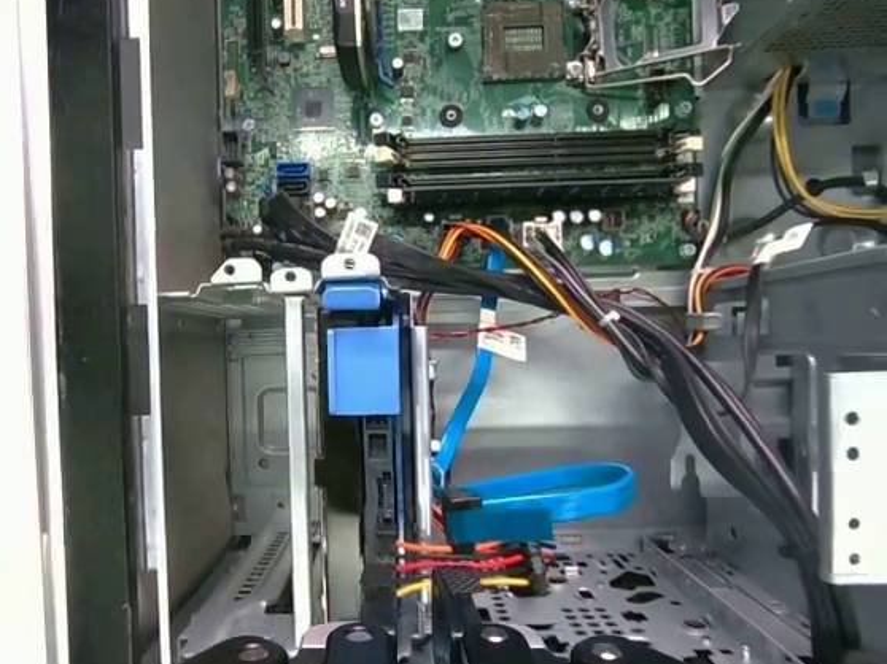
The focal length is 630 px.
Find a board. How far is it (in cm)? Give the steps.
Location: (291, 107)
Opposite edges: (223, 115), (695, 115)
Size in the image = 695 − 223 = 472 px
Real size ≈ 24.3 cm
Depth = focal length × real size / size in the image = 630 × 24.3 / 472 = 32.4 cm
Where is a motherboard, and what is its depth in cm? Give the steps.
Location: (415, 97)
Opposite edges: (223, 116), (695, 116)
Size in the image = 695 − 223 = 472 px
Real size ≈ 24.4 cm
Depth = focal length × real size / size in the image = 630 × 24.4 / 472 = 32.6 cm
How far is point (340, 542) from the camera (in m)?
0.19
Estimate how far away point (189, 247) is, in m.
0.26
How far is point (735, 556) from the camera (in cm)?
29.9
